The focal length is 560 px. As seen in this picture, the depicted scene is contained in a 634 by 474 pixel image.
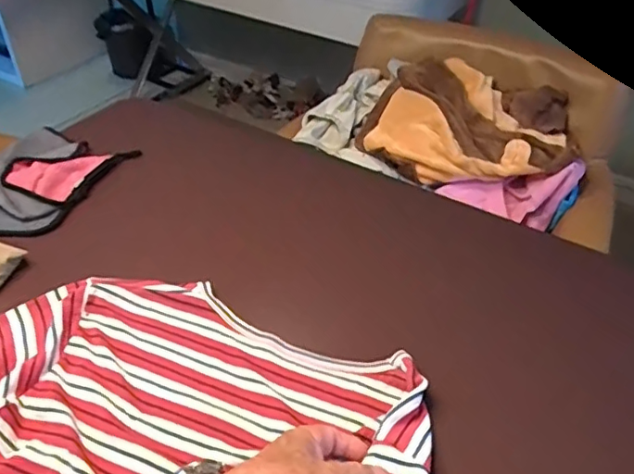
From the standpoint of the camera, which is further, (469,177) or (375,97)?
(375,97)

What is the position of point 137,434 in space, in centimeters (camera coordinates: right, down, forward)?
(-16.4, 18.1, 51.2)

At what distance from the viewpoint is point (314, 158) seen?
4.205 ft

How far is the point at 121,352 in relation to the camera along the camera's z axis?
58.4cm

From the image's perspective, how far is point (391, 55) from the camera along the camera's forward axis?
1297 mm

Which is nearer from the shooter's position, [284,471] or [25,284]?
[284,471]

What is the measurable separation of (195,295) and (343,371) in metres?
0.189

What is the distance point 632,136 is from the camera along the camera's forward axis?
213.7 cm

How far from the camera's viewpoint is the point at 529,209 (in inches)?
43.17

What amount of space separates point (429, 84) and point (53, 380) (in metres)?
0.960

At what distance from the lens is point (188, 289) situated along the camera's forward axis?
637mm

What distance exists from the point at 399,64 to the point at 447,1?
1.034m

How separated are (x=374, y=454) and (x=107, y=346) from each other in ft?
0.971

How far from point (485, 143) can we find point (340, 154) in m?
0.303

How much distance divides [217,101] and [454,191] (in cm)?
198.9

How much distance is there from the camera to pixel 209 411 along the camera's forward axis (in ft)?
1.758

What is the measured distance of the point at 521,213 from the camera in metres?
1.112

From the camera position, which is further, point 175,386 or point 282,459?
point 175,386

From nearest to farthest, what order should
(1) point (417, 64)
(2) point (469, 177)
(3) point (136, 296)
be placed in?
(3) point (136, 296) → (2) point (469, 177) → (1) point (417, 64)

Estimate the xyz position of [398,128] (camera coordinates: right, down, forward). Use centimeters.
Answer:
(16.5, -22.1, 114.1)

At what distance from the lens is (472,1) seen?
2126 mm

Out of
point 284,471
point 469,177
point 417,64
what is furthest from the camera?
point 417,64

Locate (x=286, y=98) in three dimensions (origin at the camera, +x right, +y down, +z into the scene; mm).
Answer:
(-145, -669, 2709)
